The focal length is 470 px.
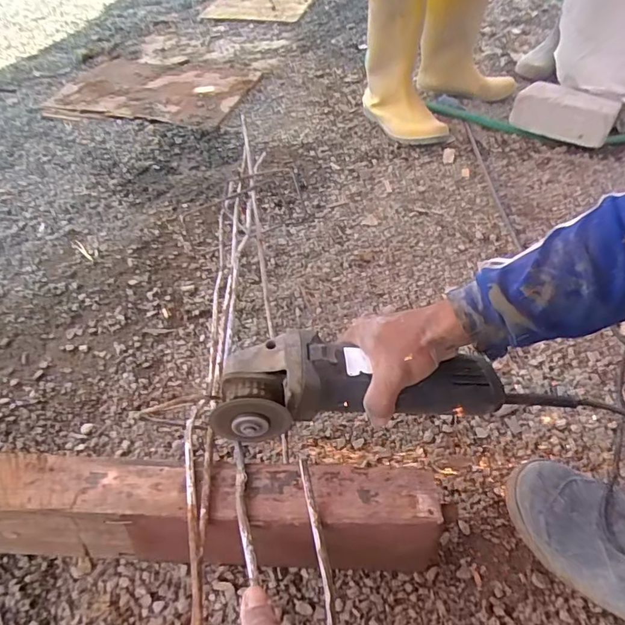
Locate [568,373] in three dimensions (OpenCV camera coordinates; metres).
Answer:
(0.334, 0.079, 0.619)

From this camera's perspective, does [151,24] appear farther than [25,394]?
Yes

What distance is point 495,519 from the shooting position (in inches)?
19.10

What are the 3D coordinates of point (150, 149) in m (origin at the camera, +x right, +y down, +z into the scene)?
(-0.338, -0.341, 0.989)

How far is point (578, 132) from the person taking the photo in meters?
1.016

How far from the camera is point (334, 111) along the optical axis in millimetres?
1203

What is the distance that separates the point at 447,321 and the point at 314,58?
134.3 cm

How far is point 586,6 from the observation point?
1.085 m

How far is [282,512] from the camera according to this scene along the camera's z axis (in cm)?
38.1

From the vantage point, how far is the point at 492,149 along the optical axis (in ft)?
3.571

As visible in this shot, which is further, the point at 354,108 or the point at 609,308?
the point at 354,108

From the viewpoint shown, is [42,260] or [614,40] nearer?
[42,260]

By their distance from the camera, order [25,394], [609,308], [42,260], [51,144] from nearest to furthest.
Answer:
1. [609,308]
2. [25,394]
3. [42,260]
4. [51,144]

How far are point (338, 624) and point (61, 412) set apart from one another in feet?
1.247

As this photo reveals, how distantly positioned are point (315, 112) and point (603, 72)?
2.187 feet

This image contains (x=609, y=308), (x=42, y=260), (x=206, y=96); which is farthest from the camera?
(x=206, y=96)

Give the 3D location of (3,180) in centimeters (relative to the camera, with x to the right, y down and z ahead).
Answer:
(-57.7, -24.6, 88.4)

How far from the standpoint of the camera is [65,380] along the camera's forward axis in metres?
0.588

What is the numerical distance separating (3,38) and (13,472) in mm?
1500

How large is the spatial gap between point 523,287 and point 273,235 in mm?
515

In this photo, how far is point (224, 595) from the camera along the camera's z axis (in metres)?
0.422

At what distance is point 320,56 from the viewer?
150.1cm

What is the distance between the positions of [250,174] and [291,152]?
371mm
